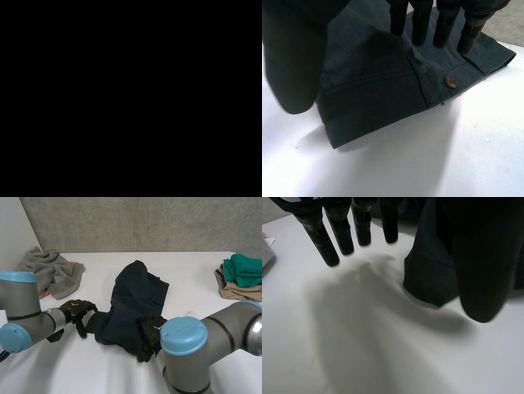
Camera-to-point column 484, row 27 range, in cm?
Answer: 62.0
How far into the scene is point column 512, row 15, counting from the camera, in cm?
Answer: 56.5
What's the distance to point column 503, row 13 from the camera position, in cm?
Answer: 57.6
What distance is point column 522, row 47 from the camera at, in cm?
Answer: 58.1
What is the direct line distance between point column 484, row 27 and point column 512, row 15, in cm?
Answer: 8.8
Give me the range from the camera to point column 497, row 28. I need it in cm.
Answer: 60.2
